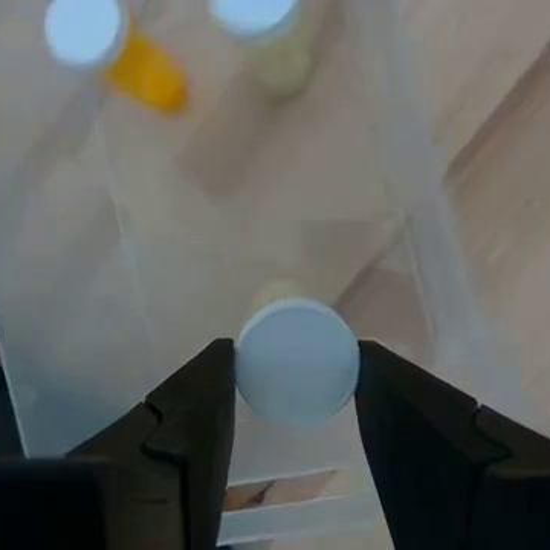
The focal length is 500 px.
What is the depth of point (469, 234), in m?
0.198
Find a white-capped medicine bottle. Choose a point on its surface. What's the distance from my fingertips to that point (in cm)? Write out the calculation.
Where the fingertips would meet: pixel (301, 366), depth ~ 11.0 cm
White-capped medicine bottle: pixel (297, 361), depth ~ 10.4 cm
Forward = object depth - fingertip depth = 10.4 - 11.0 = -0.6 cm
Right of the fingertips ~ -0.1 cm
Down from the fingertips ~ -0.2 cm
Straight-line distance = sqrt(forward**2 + right**2 + down**2) = sqrt((-0.6)**2 + (-0.1)**2 + (-0.2)**2) = 0.6 cm
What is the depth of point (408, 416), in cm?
7.5
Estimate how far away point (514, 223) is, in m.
0.194
